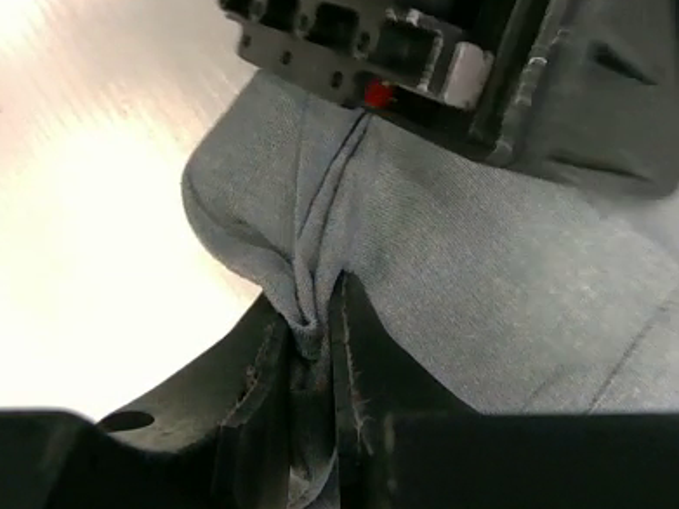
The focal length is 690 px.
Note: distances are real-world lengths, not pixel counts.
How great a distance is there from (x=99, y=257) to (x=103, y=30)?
7.2cm

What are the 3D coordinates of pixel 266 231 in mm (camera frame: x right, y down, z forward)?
(-19, -6, 181)

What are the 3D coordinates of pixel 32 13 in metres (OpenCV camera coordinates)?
(-0.096, -0.075, 0.208)

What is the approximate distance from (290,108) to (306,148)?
0.48 inches

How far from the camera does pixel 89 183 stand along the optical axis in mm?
218

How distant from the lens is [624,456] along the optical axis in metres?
0.033

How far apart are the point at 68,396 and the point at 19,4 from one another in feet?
0.419

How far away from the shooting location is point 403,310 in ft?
0.633

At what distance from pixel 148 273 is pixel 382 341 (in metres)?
0.136

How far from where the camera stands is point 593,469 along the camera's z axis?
3.3cm

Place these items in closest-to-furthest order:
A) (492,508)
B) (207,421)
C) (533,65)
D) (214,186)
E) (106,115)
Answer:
(492,508) → (207,421) → (533,65) → (214,186) → (106,115)

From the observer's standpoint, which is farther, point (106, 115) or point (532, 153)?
point (106, 115)

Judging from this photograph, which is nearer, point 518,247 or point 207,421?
point 207,421

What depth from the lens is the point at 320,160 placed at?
18.3 cm

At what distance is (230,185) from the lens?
0.599ft

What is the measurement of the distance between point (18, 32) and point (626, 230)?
194 millimetres

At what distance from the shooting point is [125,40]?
209mm

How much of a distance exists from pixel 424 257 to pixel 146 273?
0.091 meters

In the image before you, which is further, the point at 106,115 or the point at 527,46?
the point at 106,115

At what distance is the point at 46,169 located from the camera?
0.217m

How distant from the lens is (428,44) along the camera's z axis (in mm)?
98

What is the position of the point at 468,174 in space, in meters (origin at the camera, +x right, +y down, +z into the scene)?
(0.037, -0.023, 0.195)

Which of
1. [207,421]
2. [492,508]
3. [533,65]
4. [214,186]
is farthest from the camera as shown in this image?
[214,186]
